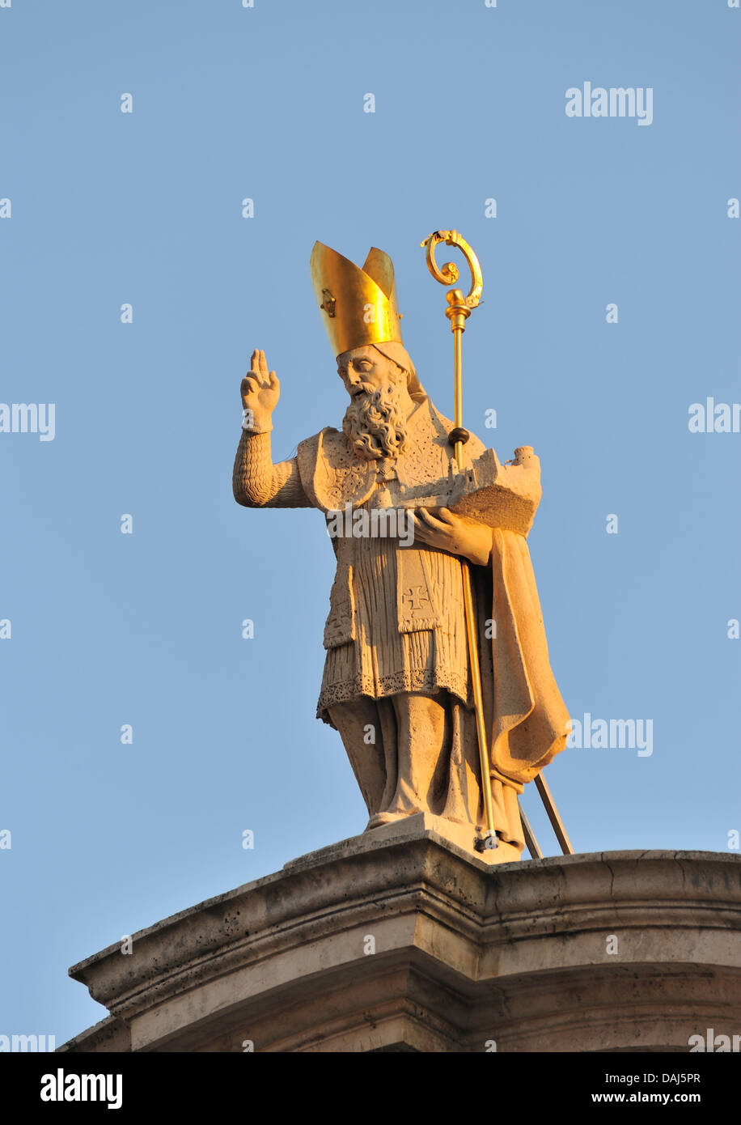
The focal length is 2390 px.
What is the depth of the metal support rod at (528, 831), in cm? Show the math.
Edges: (518, 801), (542, 859)
Actual span ≈ 34.8 cm
Apparent span = √((542 - 518)² + (859 - 801)²) = 63 px
Distance = focal length × actual span / apparent span = 2390 × 34.8 / 63 = 1320.2 cm
